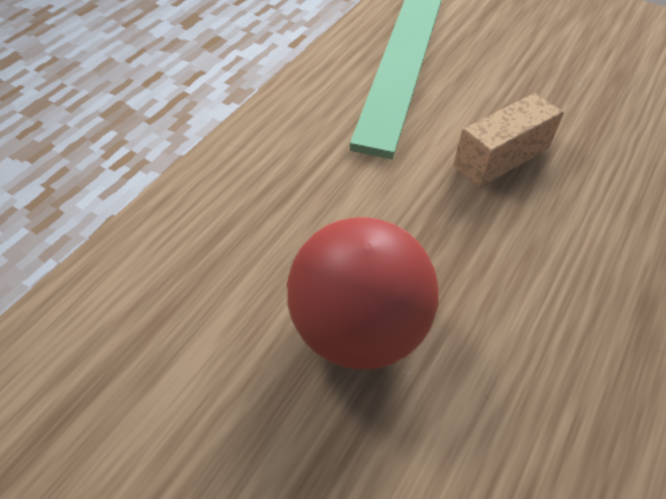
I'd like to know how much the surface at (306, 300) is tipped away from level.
about 62 deg

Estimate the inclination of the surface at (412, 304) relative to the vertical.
about 39 deg

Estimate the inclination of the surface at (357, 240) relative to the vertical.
about 80 deg

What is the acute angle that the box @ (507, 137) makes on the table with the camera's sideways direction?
about 36 deg

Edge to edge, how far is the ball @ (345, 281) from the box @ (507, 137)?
about 8.9 cm

